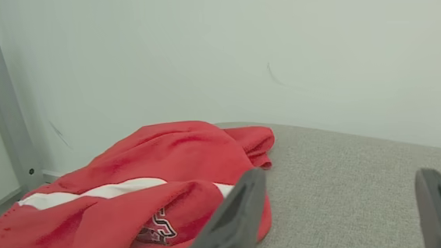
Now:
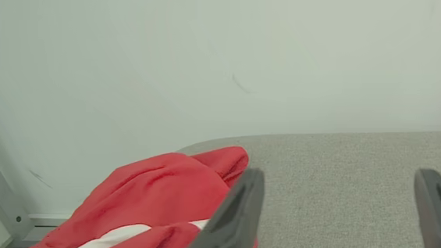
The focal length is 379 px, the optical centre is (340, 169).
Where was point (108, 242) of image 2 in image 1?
[122, 189]
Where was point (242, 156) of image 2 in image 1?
[268, 137]
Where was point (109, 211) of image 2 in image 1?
[128, 164]
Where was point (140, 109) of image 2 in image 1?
[172, 83]
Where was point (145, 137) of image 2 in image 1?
[171, 111]
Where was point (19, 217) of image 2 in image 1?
[32, 170]
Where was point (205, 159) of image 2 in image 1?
[232, 133]
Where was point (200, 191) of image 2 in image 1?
[223, 160]
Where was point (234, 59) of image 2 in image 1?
[274, 48]
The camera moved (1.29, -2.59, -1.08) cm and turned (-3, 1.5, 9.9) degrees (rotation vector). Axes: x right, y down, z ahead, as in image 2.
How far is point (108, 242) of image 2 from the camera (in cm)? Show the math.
Same point in image 1: (122, 189)
Lens distortion: too large to triangulate
Estimated depth ≈ 27.4 cm
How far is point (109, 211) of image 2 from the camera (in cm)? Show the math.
Same point in image 1: (128, 164)
Lens distortion: small
Corrected for the turn = (128, 164) rotated by (3, -1.5, -9.9) degrees = (116, 182)
Parallax in y = 182 - 211 = -29 px
Pixels from centre = 182 - 169 = 13 px
Depth = (focal length · move down - pixels from centre · move ahead) / parallax = (379 · (-2.59) - 13 · (-1.08)) / (-29) = (-981.61 - (-14.04)) / (-29) = -967.57 / (-29) = 33.4 cm
